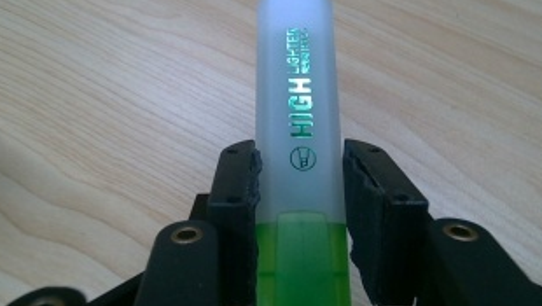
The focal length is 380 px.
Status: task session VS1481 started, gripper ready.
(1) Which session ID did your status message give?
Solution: The session ID is VS1481.
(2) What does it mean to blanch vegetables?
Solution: Boil briefly, then chill in ice water
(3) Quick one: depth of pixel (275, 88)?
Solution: 9.2 cm
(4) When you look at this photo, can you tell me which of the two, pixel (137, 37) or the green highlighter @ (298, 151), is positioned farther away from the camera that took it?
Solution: Pixel (137, 37)
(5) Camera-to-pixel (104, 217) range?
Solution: 15.8 cm
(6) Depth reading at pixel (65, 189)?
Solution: 16.2 cm
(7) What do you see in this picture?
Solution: A highlighter with a whitish and green body sits between two black gripper fingers, above a pale wood-grain surface.
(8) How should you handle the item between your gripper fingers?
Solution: Hold it gently around its smooth barrel, without squeezing too hard, so it doesn't slip or crack.
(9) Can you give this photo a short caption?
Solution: Green highlighter between black gripper fingers
